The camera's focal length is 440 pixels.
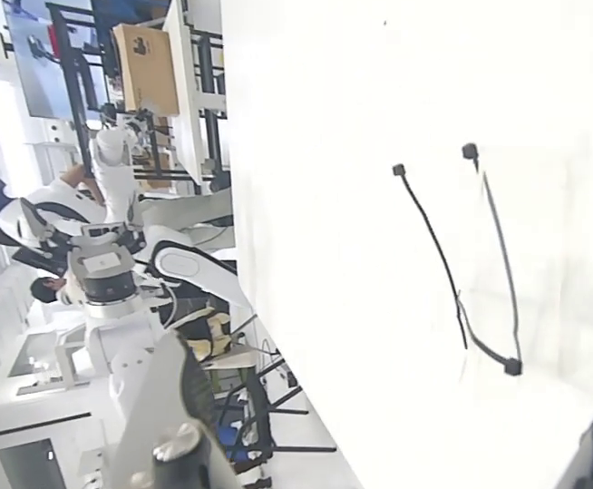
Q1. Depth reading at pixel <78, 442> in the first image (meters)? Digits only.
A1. 5.511

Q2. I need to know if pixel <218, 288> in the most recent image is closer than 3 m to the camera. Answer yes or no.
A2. Yes

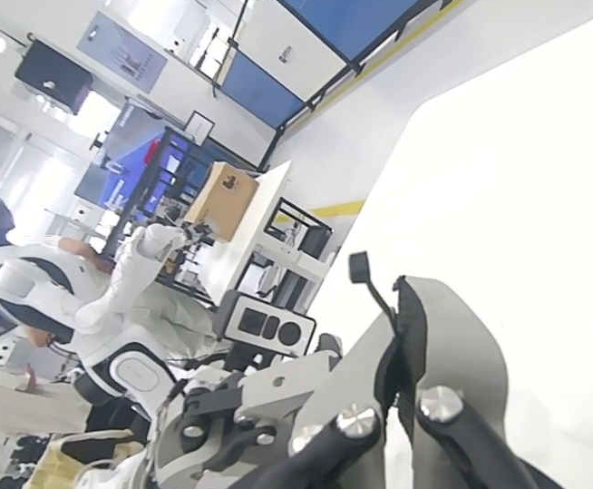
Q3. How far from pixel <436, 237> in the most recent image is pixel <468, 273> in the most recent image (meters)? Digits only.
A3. 0.081

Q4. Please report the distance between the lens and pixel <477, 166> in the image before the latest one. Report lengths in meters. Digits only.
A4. 0.186

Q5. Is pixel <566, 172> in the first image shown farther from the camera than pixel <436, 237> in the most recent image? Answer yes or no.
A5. No

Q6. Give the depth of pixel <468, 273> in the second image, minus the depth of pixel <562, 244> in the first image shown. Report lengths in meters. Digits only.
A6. 0.201

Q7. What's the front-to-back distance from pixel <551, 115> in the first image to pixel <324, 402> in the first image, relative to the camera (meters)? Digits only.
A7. 0.281

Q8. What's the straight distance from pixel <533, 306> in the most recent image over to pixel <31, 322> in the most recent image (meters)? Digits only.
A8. 1.706

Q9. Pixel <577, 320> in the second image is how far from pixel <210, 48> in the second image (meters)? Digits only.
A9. 5.905

